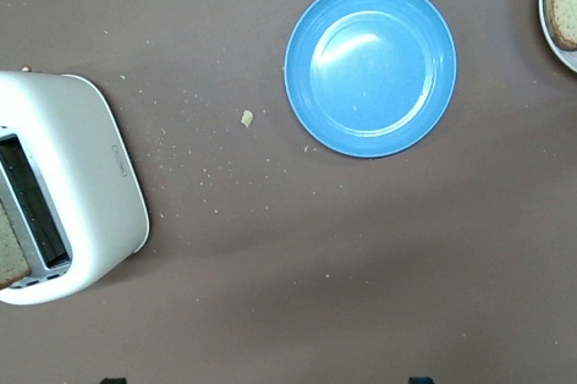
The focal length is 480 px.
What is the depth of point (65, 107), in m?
0.47
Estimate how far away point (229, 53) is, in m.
0.57
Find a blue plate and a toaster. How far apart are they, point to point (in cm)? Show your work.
Blue plate: pixel (371, 56), depth ≈ 55.8 cm
Toaster: pixel (42, 130), depth ≈ 43.0 cm
Offset across the image ≈ 33.7 cm
Depth offset = 55.8 - 43.0 = 12.8 cm
Total distance = √(offset across the image² + depth offset²) = √(33.7² + 12.8²) = 36.0 cm
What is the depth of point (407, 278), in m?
0.63
